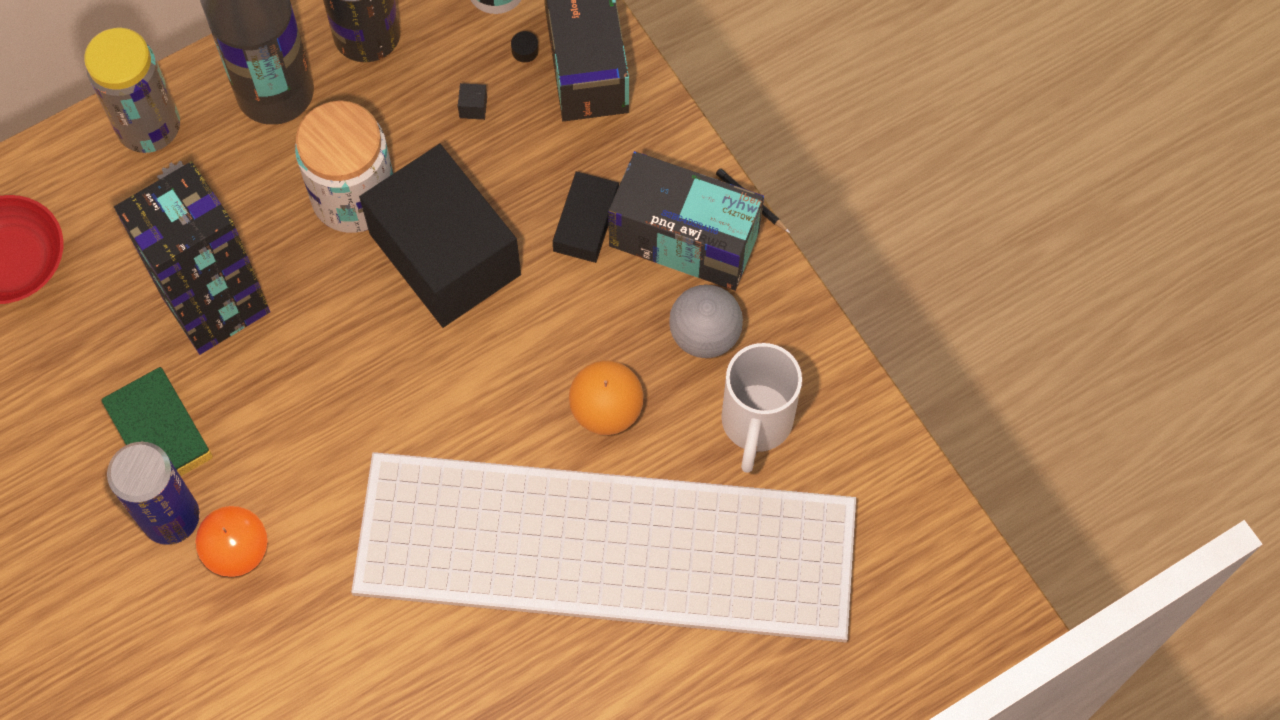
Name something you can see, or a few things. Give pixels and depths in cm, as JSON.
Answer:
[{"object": "box", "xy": [441, 235], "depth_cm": 188.0}, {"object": "jar", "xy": [132, 90], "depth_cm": 189.1}]

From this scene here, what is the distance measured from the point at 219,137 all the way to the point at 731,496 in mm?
606

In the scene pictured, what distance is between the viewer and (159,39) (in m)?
2.514

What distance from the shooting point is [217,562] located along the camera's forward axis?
1.808 metres

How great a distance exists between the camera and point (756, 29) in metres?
2.771

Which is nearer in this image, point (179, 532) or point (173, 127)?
point (179, 532)

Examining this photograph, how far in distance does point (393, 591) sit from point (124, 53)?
54.0 centimetres

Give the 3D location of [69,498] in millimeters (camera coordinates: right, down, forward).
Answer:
(-510, 124, 1877)

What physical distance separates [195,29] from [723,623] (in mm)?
1131

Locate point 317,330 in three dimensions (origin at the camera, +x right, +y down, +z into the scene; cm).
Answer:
(-29.8, -2.7, 193.6)

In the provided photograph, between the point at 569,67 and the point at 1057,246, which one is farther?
the point at 1057,246

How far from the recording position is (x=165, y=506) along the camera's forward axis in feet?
5.813

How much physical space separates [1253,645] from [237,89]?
134.6 cm

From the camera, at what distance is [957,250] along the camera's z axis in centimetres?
265.6

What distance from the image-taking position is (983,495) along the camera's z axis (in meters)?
2.538

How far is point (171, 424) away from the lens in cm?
187.5

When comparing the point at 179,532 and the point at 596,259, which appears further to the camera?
the point at 596,259

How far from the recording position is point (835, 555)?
1842 millimetres
